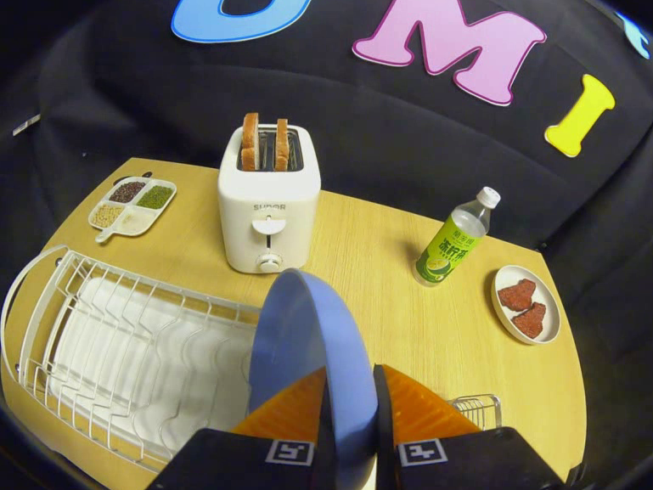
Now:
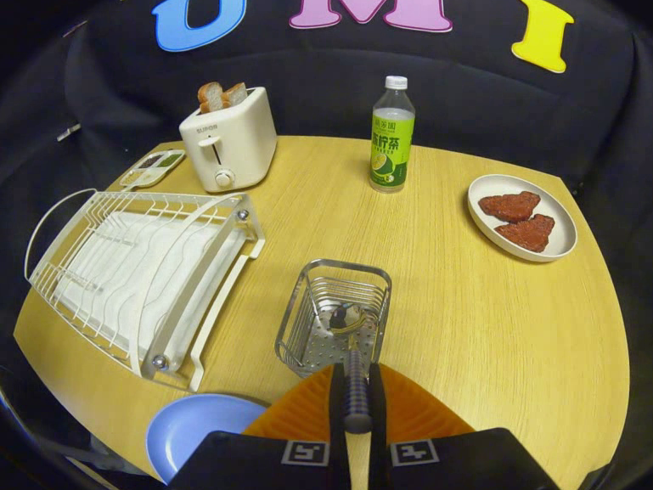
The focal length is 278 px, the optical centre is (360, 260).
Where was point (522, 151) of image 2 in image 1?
[510, 221]
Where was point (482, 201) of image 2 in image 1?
[500, 294]
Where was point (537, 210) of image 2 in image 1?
[534, 297]
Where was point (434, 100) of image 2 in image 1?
[459, 174]
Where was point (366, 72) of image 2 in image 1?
[409, 130]
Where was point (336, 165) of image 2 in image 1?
[374, 243]
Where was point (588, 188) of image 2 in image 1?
[551, 249]
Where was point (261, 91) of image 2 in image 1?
[306, 137]
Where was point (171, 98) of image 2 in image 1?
[160, 102]
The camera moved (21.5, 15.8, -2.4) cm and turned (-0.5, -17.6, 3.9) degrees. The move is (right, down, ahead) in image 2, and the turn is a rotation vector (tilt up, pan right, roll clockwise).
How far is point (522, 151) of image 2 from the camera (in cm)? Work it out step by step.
Match in image 1: (510, 221)
Lens distortion: too large to triangulate
Depth: about 60.3 cm
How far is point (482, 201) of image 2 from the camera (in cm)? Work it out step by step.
Match in image 1: (500, 294)
Lens distortion: too large to triangulate
Depth: about 40.4 cm
